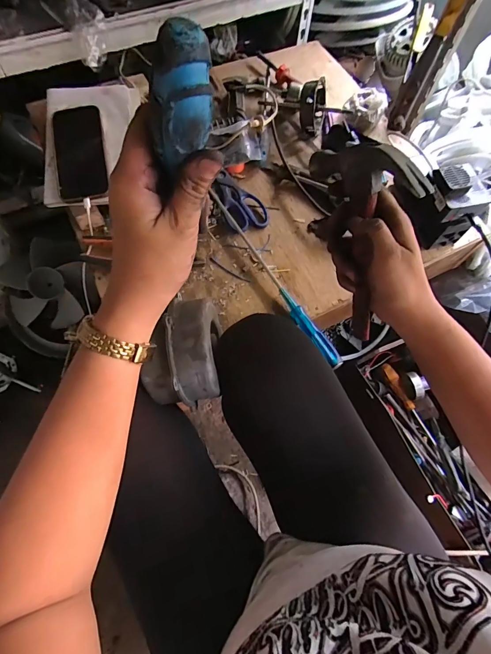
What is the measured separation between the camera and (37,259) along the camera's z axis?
2.213ft

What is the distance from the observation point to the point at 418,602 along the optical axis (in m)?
0.228

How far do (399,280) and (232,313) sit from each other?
0.938 ft

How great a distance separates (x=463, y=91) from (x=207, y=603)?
1.025 meters

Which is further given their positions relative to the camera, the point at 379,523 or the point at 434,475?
the point at 434,475

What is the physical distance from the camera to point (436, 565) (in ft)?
0.819

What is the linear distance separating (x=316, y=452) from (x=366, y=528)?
0.094 m

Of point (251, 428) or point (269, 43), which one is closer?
point (251, 428)

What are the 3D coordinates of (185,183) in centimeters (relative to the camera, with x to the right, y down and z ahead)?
(-3.6, -8.5, 20.1)

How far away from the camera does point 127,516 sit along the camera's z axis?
37.0 cm

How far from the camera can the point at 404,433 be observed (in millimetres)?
698

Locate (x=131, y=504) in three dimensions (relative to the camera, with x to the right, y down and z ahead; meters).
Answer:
(-0.125, 0.195, 0.374)

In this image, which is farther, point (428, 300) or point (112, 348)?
point (428, 300)

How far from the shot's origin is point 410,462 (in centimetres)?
64.7

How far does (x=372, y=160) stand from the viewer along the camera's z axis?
264mm

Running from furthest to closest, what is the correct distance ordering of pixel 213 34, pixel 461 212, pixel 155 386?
1. pixel 213 34
2. pixel 461 212
3. pixel 155 386

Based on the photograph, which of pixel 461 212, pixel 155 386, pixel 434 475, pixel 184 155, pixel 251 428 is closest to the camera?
pixel 184 155

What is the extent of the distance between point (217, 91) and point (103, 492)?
722mm

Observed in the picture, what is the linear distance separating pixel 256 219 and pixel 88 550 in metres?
0.496

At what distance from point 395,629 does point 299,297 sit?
0.396 m

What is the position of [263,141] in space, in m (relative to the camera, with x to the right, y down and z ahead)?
(0.033, -0.333, 0.613)

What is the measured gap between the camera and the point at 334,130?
60.8 cm

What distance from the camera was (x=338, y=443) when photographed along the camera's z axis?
1.372 feet
